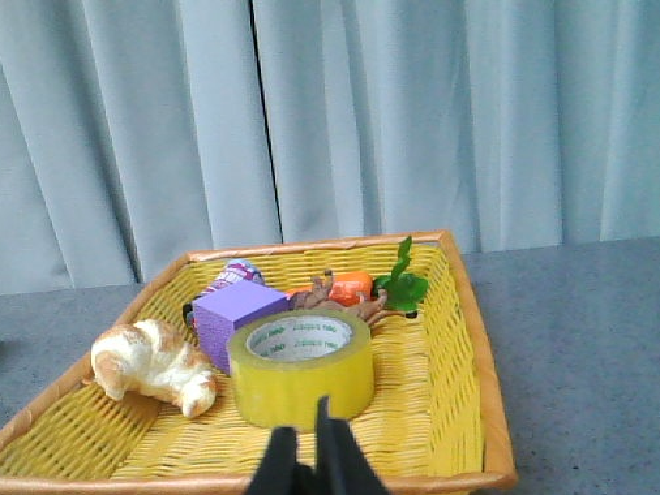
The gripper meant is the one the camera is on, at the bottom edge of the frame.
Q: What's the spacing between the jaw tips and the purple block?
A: approximately 406 mm
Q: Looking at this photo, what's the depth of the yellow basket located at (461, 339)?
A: approximately 443 mm
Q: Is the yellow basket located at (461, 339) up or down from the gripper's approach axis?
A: down
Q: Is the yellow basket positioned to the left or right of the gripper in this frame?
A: right
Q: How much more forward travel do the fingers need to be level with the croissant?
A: approximately 339 mm
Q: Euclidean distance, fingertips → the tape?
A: approximately 329 mm
